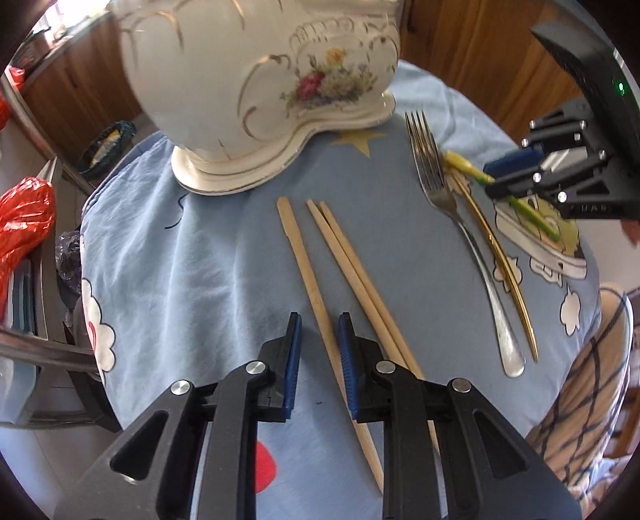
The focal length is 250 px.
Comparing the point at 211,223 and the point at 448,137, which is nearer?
the point at 211,223

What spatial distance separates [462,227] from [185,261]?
0.588 ft

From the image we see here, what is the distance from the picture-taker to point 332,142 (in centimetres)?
17.2

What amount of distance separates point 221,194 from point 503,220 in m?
0.204

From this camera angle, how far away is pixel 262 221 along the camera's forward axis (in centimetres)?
14.5

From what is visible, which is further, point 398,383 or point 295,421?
point 295,421

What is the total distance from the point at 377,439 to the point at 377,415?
61 millimetres

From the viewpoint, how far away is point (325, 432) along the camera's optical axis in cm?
10.4

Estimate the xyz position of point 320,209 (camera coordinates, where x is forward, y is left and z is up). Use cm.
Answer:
(14.9, -0.2, 3.2)

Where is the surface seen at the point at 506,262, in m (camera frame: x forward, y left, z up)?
(0.134, -0.131, 0.000)

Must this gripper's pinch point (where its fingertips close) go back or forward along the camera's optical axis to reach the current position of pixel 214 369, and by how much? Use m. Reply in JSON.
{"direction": "back", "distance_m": 0.019}

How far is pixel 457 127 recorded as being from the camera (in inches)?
7.39

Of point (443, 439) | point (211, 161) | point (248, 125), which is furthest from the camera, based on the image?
point (211, 161)

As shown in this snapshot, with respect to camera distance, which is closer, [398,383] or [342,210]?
[398,383]

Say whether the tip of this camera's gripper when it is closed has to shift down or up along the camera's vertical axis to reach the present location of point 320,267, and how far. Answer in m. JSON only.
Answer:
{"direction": "up", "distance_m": 0.032}

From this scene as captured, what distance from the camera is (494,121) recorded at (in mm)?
363

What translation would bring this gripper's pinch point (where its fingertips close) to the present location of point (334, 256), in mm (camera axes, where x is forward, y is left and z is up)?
(7, -10, 38)

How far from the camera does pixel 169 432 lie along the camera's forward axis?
4.4cm

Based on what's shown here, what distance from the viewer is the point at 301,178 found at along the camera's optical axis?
0.158 metres

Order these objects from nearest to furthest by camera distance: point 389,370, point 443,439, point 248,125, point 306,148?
point 443,439, point 389,370, point 248,125, point 306,148

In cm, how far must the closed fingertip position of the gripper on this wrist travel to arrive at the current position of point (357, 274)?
3.6

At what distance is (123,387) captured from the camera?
104mm

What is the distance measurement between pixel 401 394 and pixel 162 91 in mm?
145

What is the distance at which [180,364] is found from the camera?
4.25 inches

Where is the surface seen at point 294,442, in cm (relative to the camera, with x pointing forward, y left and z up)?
(10.1, 1.2, -9.2)

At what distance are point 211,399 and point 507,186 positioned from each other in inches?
8.58

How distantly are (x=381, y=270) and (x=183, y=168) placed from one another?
0.145 m
